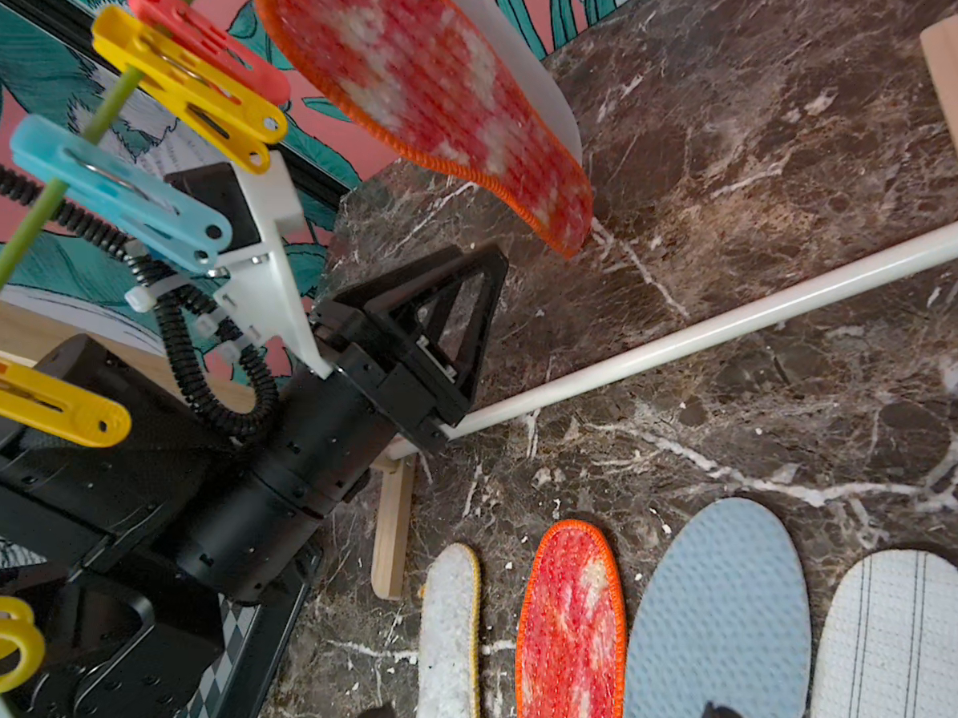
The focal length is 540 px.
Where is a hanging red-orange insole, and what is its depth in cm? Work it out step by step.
Position in the image: (436, 89)
Endpoints: (384, 143), (477, 29)
Apparent span = sqrt((477 - 384)^2 + (143 - 29)^2) = 147 px
True span: about 6.8 cm
Distance from the camera = focal length * true span / apparent span = 540 * 6.8 / 147 = 25.0 cm
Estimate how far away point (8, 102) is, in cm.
57.0
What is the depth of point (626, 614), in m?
0.290
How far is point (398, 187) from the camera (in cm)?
65.1
